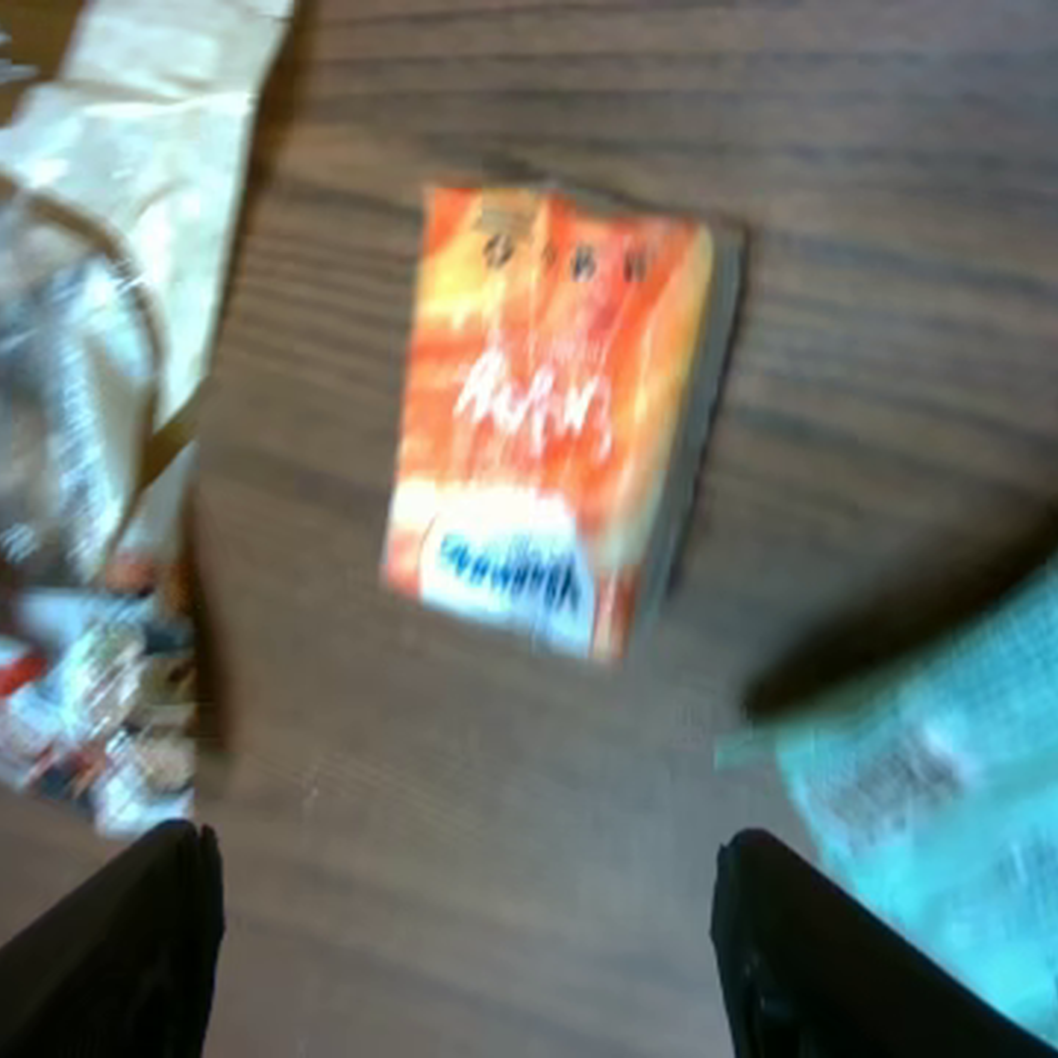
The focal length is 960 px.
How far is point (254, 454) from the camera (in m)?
0.224
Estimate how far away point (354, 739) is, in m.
0.233
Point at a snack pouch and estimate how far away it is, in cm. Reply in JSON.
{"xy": [577, 295], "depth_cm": 15.2}
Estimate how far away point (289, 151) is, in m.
0.199
